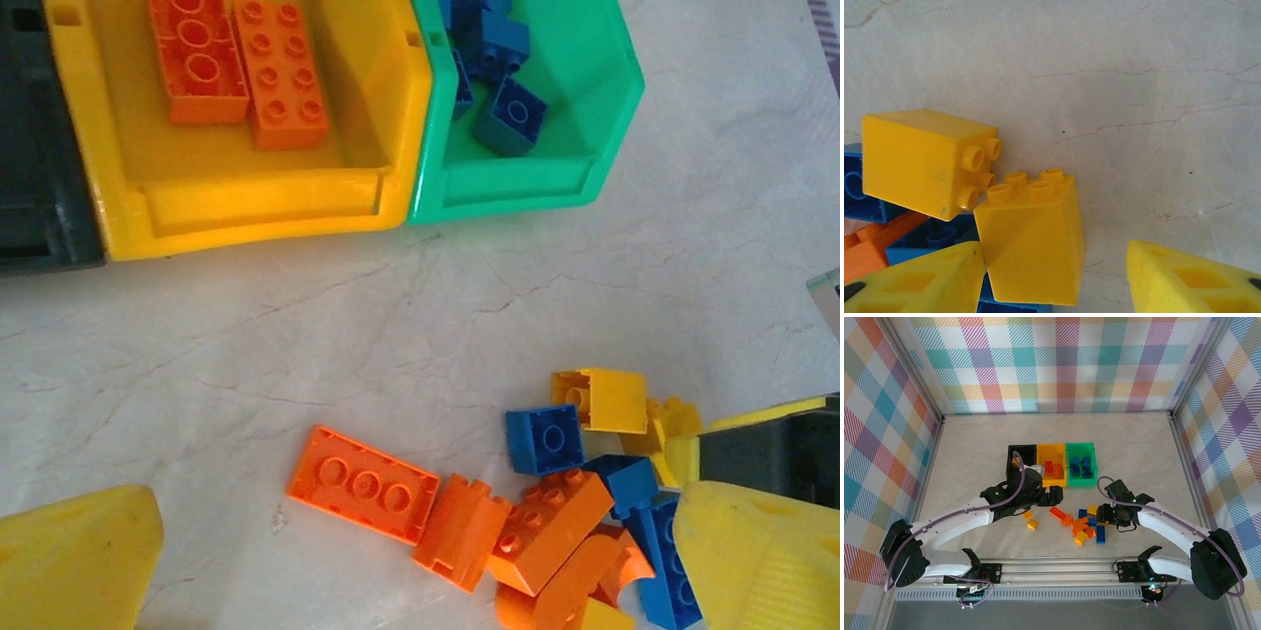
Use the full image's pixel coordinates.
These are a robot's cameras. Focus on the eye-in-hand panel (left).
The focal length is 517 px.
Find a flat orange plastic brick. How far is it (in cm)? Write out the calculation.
Location: (361, 483)
Edges: (298, 457), (430, 511)
Apparent span = sqrt((430 - 298)**2 + (511 - 457)**2) = 143 px
Actual span ~ 6.4 cm
Depth = focal length * actual span / apparent span = 517 * 6.4 / 143 = 23.1 cm
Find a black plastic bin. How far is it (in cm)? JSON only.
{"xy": [40, 197], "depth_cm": 16.3}
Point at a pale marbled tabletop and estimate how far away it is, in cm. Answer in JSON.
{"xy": [263, 341], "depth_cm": 22.9}
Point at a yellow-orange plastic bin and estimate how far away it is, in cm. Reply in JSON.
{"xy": [263, 211], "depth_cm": 20.0}
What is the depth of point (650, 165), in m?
0.361
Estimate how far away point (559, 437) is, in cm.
26.1
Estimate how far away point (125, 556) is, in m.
0.083
